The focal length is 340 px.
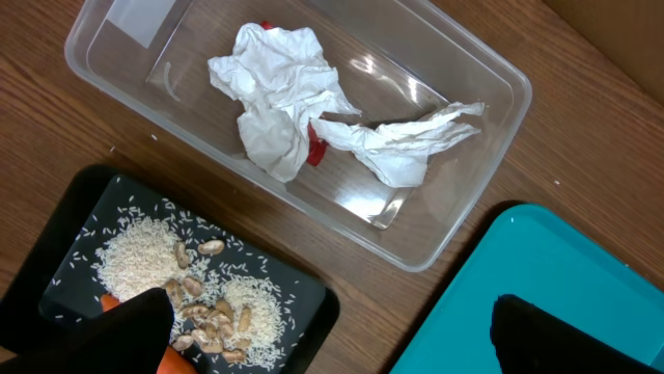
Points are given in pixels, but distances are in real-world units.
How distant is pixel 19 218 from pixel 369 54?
0.385 meters

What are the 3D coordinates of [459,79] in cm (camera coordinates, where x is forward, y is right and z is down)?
(31.4, 11.7, -10.2)

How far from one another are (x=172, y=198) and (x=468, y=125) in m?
0.297

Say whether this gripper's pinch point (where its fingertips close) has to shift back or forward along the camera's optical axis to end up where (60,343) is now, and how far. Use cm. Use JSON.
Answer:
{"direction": "back", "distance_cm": 3.3}

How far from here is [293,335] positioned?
359 mm

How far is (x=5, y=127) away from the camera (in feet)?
1.047

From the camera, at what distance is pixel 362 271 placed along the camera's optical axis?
368 millimetres

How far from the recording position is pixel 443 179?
37.0cm

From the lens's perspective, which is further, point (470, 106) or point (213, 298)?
point (213, 298)

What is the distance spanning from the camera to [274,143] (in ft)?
1.024

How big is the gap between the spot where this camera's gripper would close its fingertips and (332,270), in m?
0.274

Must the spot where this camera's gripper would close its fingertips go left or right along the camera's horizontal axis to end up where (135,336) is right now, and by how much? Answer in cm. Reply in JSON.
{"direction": "left", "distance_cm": 4.6}

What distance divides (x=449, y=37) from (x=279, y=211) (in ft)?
0.736

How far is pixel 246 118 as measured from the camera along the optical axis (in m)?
0.311

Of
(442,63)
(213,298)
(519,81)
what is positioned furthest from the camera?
(213,298)

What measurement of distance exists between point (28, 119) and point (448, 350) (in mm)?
498

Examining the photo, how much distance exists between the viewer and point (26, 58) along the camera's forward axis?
317mm

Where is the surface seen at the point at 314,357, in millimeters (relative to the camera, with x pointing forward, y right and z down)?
(368, -21, 186)

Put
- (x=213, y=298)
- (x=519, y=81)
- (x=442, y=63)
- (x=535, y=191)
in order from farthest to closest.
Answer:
(x=535, y=191)
(x=213, y=298)
(x=442, y=63)
(x=519, y=81)

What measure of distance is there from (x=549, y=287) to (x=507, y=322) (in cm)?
37.8

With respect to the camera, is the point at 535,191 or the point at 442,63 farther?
the point at 535,191

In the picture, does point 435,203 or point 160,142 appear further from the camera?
point 435,203

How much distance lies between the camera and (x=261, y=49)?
296mm

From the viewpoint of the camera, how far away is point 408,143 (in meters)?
0.321

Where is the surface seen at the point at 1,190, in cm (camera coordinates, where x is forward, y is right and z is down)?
(32.2, -32.1, 0.2)

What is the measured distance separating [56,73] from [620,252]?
2.124ft

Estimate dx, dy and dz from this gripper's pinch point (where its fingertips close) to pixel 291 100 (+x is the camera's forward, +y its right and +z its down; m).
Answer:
(0.213, -0.039, -0.114)
